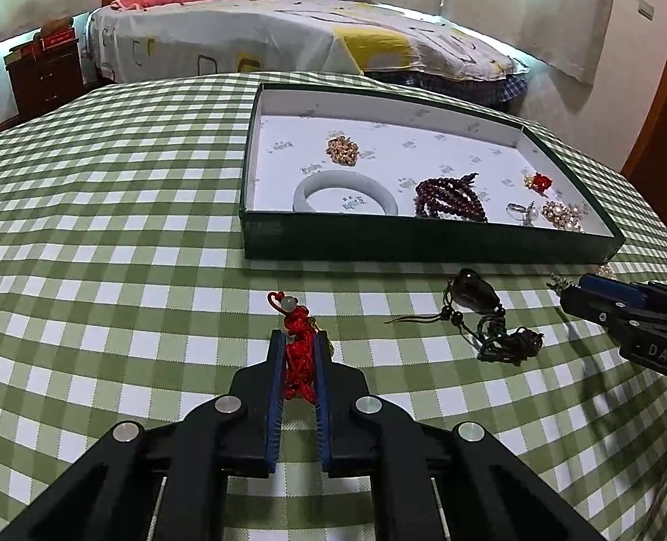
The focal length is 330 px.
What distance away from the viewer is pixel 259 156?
0.815ft

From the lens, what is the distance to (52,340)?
121 millimetres

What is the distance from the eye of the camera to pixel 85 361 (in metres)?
0.120

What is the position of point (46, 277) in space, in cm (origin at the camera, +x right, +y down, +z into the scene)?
(-17.2, 0.6, 14.3)

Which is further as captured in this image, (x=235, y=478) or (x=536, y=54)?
(x=536, y=54)

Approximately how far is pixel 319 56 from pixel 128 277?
0.505 meters

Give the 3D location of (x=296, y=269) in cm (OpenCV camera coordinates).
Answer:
(-2.0, 0.0, 18.0)

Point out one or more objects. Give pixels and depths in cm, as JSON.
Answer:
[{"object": "red knotted charm", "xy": [297, 343], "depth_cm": 11.8}, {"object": "tray", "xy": [428, 244], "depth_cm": 18.6}, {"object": "round table", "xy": [86, 247], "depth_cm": 16.3}]

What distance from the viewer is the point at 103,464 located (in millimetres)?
46

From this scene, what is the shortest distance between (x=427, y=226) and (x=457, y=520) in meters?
0.146

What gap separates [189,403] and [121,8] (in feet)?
7.068

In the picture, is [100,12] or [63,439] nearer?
[63,439]

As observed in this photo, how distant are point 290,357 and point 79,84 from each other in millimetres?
2154

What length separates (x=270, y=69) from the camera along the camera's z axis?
1.849 feet

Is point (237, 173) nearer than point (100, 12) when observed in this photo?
Yes

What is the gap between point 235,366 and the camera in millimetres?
138

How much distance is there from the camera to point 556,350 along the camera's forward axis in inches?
6.68

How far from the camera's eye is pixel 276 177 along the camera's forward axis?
232mm
